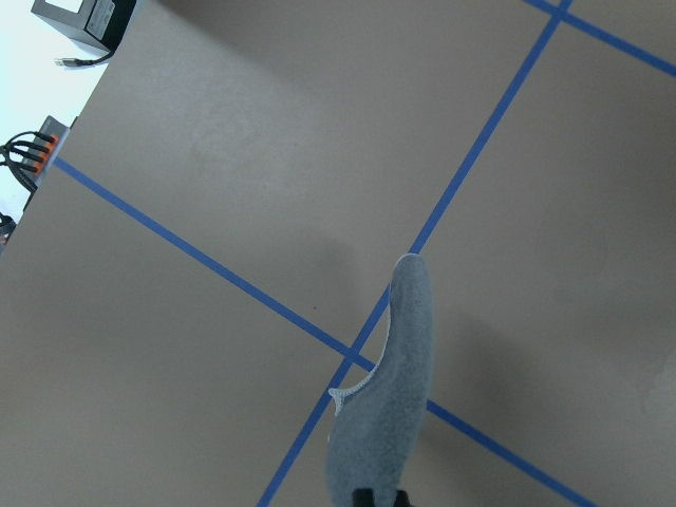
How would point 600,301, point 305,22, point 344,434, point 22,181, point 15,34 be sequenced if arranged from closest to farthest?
1. point 344,434
2. point 600,301
3. point 305,22
4. point 22,181
5. point 15,34

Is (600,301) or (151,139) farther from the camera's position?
(151,139)

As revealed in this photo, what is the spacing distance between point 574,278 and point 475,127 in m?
0.176

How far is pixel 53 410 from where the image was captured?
1.770 feet

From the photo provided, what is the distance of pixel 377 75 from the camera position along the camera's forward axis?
505 millimetres

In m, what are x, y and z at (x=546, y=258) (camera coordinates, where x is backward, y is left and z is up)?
(-0.474, -0.201, -0.006)

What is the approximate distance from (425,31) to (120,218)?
0.380m

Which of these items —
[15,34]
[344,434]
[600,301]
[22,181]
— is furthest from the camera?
[15,34]

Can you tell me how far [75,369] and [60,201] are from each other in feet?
0.616

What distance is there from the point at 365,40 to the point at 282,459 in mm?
442

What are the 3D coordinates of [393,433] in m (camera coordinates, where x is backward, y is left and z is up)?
(-0.201, -0.022, -0.075)

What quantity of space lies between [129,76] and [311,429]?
0.431 meters

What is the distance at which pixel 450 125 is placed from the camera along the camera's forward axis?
1.614 feet

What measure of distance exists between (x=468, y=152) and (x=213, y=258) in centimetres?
28.5

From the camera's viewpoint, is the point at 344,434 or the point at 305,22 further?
the point at 305,22

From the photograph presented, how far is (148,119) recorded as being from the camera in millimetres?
538

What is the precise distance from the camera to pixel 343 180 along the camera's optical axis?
1.657ft

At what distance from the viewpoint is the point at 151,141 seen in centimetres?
53.6

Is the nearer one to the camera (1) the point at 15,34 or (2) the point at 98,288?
(2) the point at 98,288

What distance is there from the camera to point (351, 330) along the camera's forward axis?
0.498 metres

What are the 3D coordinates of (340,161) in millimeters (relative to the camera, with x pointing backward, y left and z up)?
(-506, -1, 94)

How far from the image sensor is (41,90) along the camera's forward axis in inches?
25.84

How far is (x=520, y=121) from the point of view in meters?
0.483
